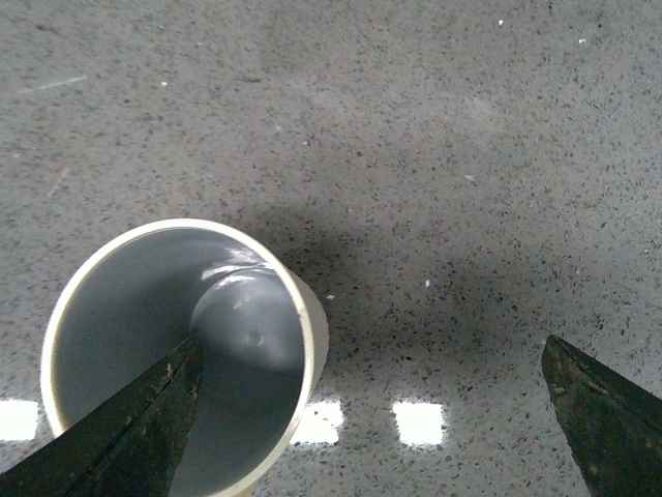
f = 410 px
* **pixel column 629, row 214 distance from pixel column 18, row 302 (inches):** 12.8
* **Distance (pixel column 136, row 30, pixel column 330, row 333) (inches):** 8.3
* **pixel column 131, row 128 distance from lens (inches):** 9.1
* **estimated depth of pixel column 18, row 302 (inches):** 8.6
* **pixel column 629, row 214 depth value (inches):** 8.3
* **straight-line distance pixel column 131, row 128 to pixel column 152, row 127 (inches):** 0.5
